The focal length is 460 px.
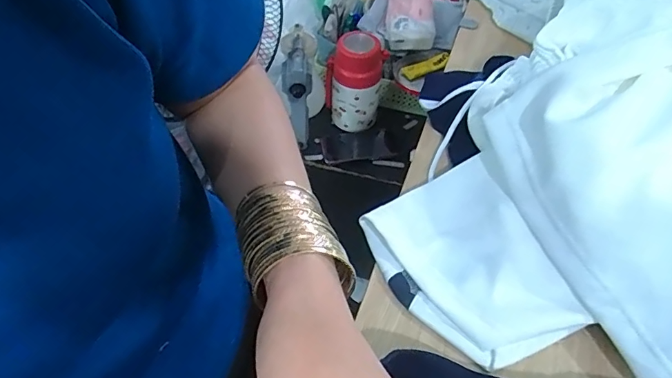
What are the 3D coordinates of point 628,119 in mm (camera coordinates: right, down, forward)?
(220, -52, 344)

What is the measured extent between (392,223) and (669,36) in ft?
0.877

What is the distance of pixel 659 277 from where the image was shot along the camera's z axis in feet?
1.074

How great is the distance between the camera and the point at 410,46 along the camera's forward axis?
99.3 cm

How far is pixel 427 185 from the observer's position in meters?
0.440

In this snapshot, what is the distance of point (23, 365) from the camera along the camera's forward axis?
7.37 inches

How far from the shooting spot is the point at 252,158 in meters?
0.299

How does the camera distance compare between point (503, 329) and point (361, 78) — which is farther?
point (361, 78)

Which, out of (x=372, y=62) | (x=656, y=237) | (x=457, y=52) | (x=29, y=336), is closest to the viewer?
(x=29, y=336)

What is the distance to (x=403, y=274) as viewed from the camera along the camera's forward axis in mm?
393

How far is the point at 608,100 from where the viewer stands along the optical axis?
1.179 feet

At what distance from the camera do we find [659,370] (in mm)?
322

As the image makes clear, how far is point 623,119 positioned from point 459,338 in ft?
0.685

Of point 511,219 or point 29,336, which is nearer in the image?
point 29,336

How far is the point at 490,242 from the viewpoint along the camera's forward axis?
0.387 metres

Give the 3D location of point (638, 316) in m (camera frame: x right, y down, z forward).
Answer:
(0.222, 0.093, 0.336)

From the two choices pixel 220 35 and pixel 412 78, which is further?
pixel 412 78

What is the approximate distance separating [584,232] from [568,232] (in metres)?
0.011

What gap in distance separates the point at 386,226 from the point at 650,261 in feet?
0.662

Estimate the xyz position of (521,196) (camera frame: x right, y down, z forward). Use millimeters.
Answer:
(153, 7, 378)

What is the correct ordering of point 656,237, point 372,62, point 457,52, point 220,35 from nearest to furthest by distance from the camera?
point 220,35, point 656,237, point 457,52, point 372,62

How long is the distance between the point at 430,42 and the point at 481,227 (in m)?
0.685

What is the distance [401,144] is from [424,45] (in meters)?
0.217
